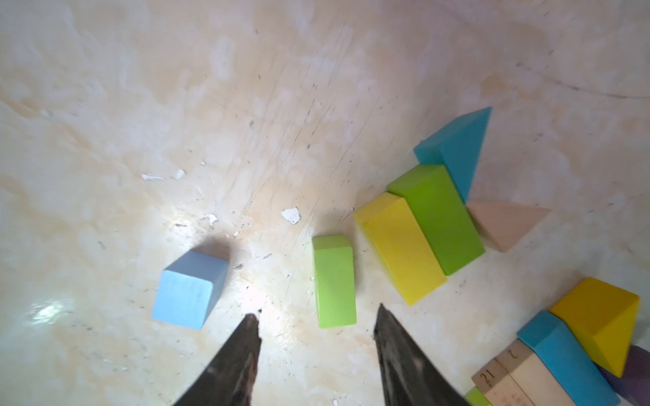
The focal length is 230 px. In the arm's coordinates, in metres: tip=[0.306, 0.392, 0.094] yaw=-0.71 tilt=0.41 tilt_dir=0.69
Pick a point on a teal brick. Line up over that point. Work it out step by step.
Teal brick: pixel (562, 358)
Going straight down, the gripper lands at: (313, 275)
Gap right in the picture ≈ 0.193 m
Gap up in the picture ≈ -0.069 m
Picture right, in the arm's axes = (cos(yaw), sin(yaw)) = (cos(-0.71), sin(-0.71)) = (0.758, -0.652)
Picture up, in the arm's axes = (-sin(yaw), cos(yaw)) = (0.652, 0.758)
Move = gap right * picture right + gap up * picture up = 0.193 * (0.758, -0.652) + (-0.069) * (0.652, 0.758) = (0.101, -0.178) m
Goal = tip + move = (0.306, 0.392) + (0.101, -0.178) = (0.407, 0.214) m
Distance to move = sqrt(0.101^2 + (-0.178)^2) = 0.205 m
Lined up to begin with (within 0.02 m)? 0.205 >= 0.02, so no
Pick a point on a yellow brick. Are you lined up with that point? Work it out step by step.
Yellow brick: pixel (398, 245)
Going straight down, the gripper lands at: (313, 275)
Gap right in the picture ≈ 0.053 m
Gap up in the picture ≈ 0.019 m
Picture right, in the arm's axes = (cos(yaw), sin(yaw)) = (cos(-0.71), sin(-0.71)) = (0.758, -0.652)
Picture up, in the arm's axes = (-sin(yaw), cos(yaw)) = (0.652, 0.758)
Move = gap right * picture right + gap up * picture up = 0.053 * (0.758, -0.652) + 0.019 * (0.652, 0.758) = (0.053, -0.020) m
Goal = tip + move = (0.306, 0.392) + (0.053, -0.020) = (0.359, 0.372) m
Distance to move = sqrt(0.053^2 + (-0.020)^2) = 0.057 m
Lined up (within 0.02 m)? 0.057 >= 0.02, so no
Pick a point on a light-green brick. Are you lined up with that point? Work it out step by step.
Light-green brick: pixel (333, 280)
Going straight down, the gripper lands at: (313, 275)
Gap right in the picture ≈ 0.013 m
Gap up in the picture ≈ -0.003 m
Picture right, in the arm's axes = (cos(yaw), sin(yaw)) = (cos(-0.71), sin(-0.71)) = (0.758, -0.652)
Picture up, in the arm's axes = (-sin(yaw), cos(yaw)) = (0.652, 0.758)
Move = gap right * picture right + gap up * picture up = 0.013 * (0.758, -0.652) + (-0.003) * (0.652, 0.758) = (0.008, -0.011) m
Goal = tip + move = (0.306, 0.392) + (0.008, -0.011) = (0.314, 0.381) m
Distance to move = sqrt(0.008^2 + (-0.011)^2) = 0.014 m
Lined up (within 0.02 m)? 0.014 < 0.02, so yes
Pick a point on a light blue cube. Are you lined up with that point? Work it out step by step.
Light blue cube: pixel (190, 288)
Going straight down, the gripper lands at: (313, 275)
Gap right in the picture ≈ -0.073 m
Gap up in the picture ≈ -0.003 m
Picture right, in the arm's axes = (cos(yaw), sin(yaw)) = (cos(-0.71), sin(-0.71)) = (0.758, -0.652)
Picture up, in the arm's axes = (-sin(yaw), cos(yaw)) = (0.652, 0.758)
Move = gap right * picture right + gap up * picture up = -0.073 * (0.758, -0.652) + (-0.003) * (0.652, 0.758) = (-0.057, 0.045) m
Goal = tip + move = (0.306, 0.392) + (-0.057, 0.045) = (0.249, 0.437) m
Distance to move = sqrt((-0.057)^2 + 0.045^2) = 0.073 m
Lined up (within 0.02 m)? 0.073 >= 0.02, so no
